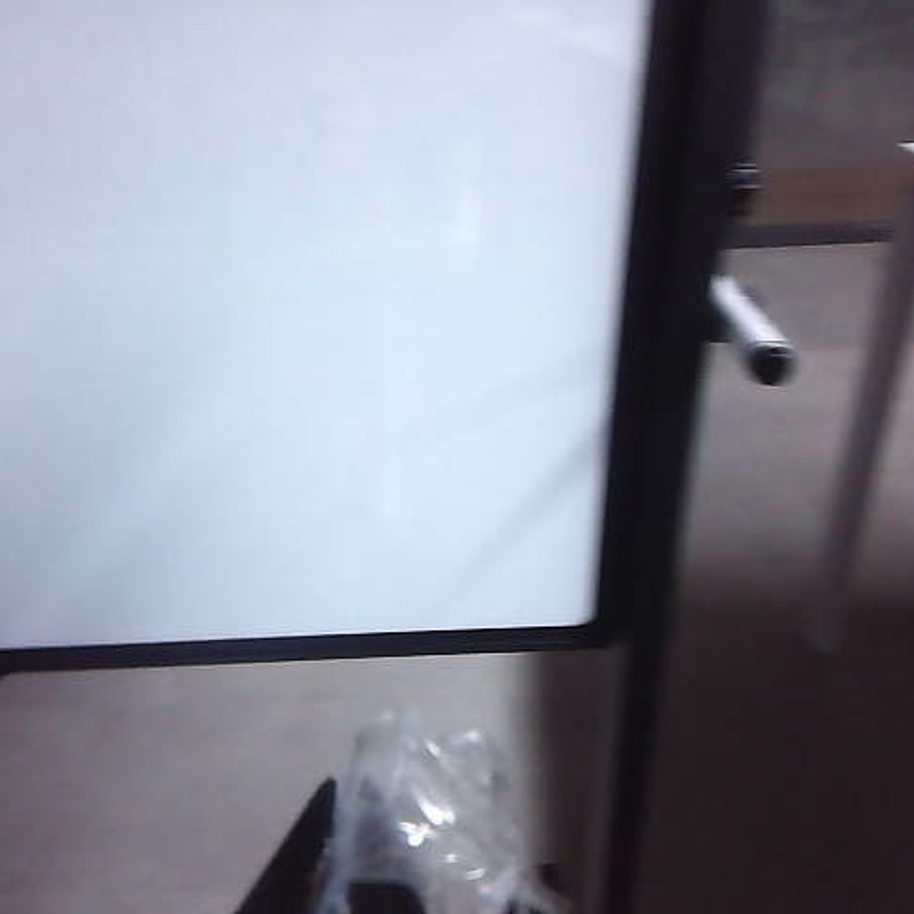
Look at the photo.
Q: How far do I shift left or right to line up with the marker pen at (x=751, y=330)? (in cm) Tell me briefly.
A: 13.9 centimeters right, more or less.
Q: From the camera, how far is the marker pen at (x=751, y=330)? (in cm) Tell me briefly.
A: 36.9 centimeters from the camera.
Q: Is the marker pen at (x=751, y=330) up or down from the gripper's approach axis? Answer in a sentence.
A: It's down in the gripper's frame.
